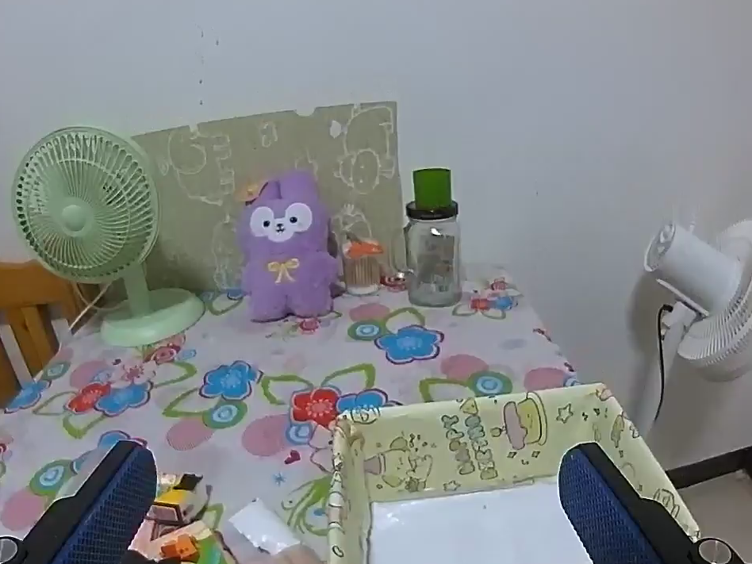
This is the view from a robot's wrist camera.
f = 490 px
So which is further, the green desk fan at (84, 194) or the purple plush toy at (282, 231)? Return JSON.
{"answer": "purple plush toy"}

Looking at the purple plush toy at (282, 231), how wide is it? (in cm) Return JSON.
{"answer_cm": 12.4}

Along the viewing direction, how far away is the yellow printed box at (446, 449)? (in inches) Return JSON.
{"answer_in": 13.1}

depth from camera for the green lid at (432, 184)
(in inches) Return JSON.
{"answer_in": 24.7}

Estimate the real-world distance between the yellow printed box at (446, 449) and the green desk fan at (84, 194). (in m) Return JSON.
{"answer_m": 0.504}

